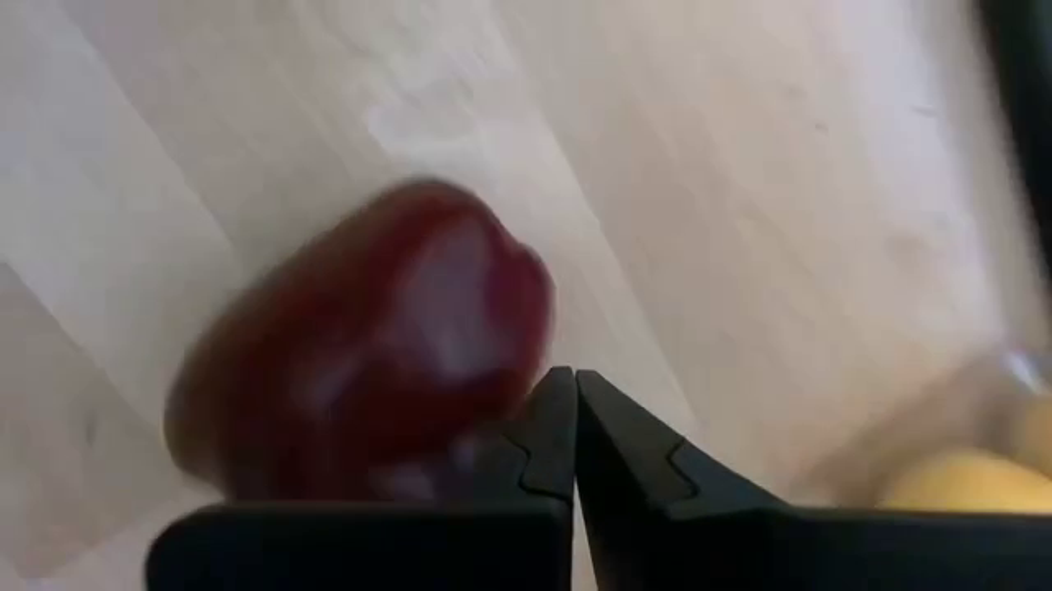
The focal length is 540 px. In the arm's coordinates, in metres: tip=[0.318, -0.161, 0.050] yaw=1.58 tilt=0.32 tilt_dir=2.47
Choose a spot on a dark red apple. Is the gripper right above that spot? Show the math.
Dark red apple: pixel (370, 355)
Where the gripper would land: (541, 349)
Error right in the picture ≈ -0.044 m
Error up in the picture ≈ 0.003 m
Picture right, in the arm's axes = (cos(yaw), sin(yaw)) = (cos(1.58), sin(1.58)) = (-0.009, 1.000)
Picture up, in the arm's axes = (-sin(yaw), cos(yaw)) = (-1.000, -0.009)
Move = error right · picture right + error up · picture up = -0.044 · (-0.009, 1.000) + 0.003 · (-1.000, -0.009) = (-0.003, -0.044) m
Goal = tip + move = (0.318, -0.161) + (-0.003, -0.044) = (0.315, -0.205) m
Length of the move = √((-0.003)² + (-0.044)²) = 0.044 m
Lined up (within 0.02 m)? 0.044 ≥ 0.02, so no
